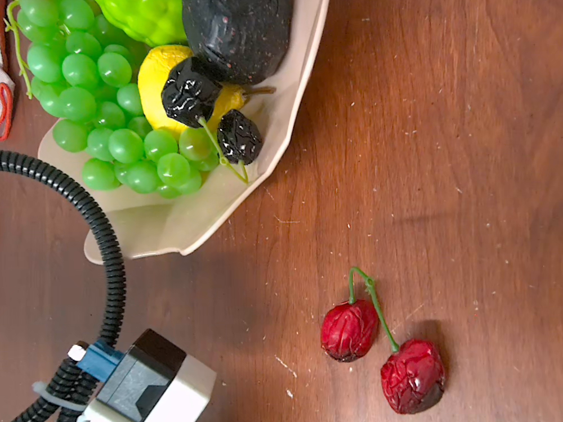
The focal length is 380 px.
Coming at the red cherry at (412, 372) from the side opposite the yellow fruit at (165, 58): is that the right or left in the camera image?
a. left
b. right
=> b
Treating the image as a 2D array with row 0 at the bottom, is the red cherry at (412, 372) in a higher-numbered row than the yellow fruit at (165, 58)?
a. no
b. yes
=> a
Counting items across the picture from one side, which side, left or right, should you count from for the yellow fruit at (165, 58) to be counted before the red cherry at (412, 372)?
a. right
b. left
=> b
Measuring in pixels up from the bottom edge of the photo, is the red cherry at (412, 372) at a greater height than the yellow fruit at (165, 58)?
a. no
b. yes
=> a
